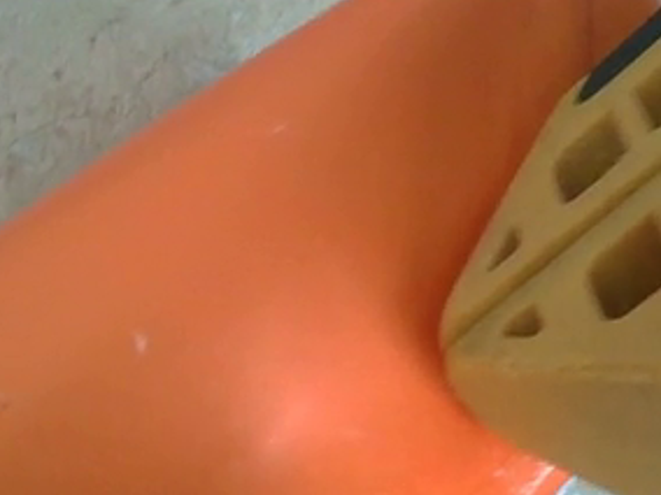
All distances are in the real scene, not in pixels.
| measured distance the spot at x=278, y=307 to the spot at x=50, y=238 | 2.5 cm |
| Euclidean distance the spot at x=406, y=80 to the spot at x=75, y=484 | 5.9 cm |
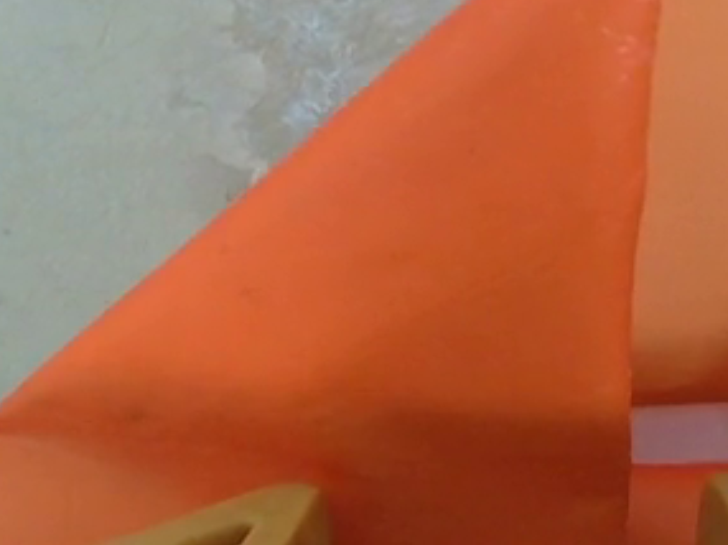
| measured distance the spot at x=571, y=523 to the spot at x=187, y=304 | 4.1 cm |
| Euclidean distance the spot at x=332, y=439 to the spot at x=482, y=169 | 2.9 cm |
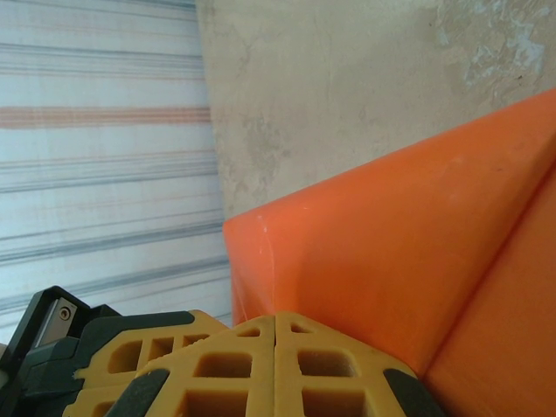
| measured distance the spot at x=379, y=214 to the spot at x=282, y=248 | 3.3 cm |
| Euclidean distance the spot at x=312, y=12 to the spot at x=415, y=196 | 31.9 cm |
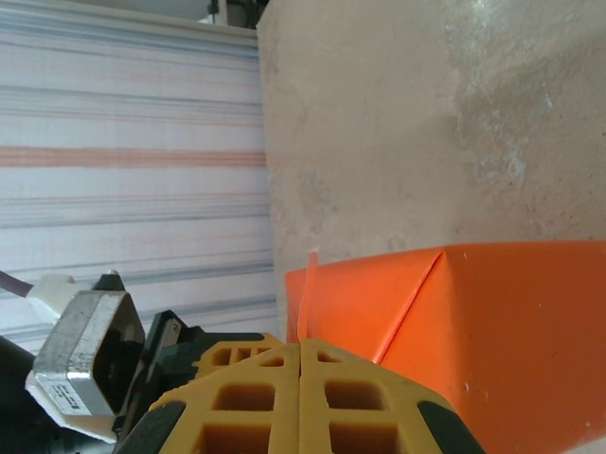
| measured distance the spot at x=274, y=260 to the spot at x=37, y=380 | 60.0 cm |
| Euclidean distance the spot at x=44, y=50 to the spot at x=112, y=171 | 23.3 cm |
